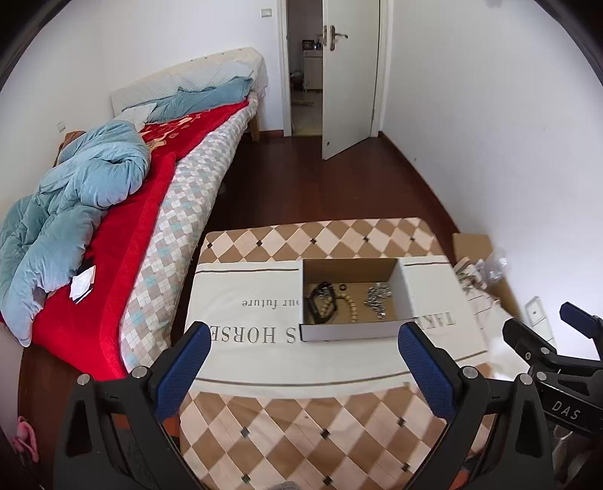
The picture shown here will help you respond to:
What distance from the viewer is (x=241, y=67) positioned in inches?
53.87

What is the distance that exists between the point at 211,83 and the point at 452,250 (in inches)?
84.91

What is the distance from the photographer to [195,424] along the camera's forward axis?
26.4 centimetres

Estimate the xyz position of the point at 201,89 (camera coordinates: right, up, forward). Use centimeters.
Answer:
(-86.9, 141.4, 145.2)

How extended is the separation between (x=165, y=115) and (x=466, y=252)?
2127mm

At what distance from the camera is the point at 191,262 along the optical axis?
58.1 centimetres

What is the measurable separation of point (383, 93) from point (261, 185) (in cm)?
147.3

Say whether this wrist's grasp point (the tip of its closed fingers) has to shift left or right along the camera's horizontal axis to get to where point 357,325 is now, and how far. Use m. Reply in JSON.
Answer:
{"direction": "right", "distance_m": 0.078}

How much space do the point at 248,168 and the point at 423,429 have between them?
175.7cm

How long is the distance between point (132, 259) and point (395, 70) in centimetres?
214.7

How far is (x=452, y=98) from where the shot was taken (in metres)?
0.844

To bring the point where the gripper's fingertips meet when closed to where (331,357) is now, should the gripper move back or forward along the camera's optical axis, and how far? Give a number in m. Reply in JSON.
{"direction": "forward", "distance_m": 0.217}

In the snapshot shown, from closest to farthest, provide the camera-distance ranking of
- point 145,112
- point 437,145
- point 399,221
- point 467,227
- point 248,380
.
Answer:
point 248,380 < point 399,221 < point 467,227 < point 437,145 < point 145,112

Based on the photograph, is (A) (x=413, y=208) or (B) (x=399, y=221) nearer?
(B) (x=399, y=221)

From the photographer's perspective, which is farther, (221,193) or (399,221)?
(221,193)

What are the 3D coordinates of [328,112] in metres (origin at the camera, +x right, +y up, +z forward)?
(0.177, 1.002, 1.398)

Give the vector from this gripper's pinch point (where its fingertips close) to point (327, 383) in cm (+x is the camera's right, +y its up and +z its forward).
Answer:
(3.7, -16.4, 18.8)

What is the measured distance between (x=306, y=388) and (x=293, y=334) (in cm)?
9.6

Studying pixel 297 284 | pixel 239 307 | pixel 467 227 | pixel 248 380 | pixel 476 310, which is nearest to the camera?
pixel 248 380

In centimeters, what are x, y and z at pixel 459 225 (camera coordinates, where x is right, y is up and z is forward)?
(85.2, 16.4, 105.0)

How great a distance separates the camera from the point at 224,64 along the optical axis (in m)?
1.336

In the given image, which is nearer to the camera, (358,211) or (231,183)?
(358,211)

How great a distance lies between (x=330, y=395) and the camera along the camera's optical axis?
1.005ft

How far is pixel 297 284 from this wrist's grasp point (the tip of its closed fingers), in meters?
0.310

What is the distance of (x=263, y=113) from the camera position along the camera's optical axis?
1826 mm

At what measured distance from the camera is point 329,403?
0.298m

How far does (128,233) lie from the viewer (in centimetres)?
47.2
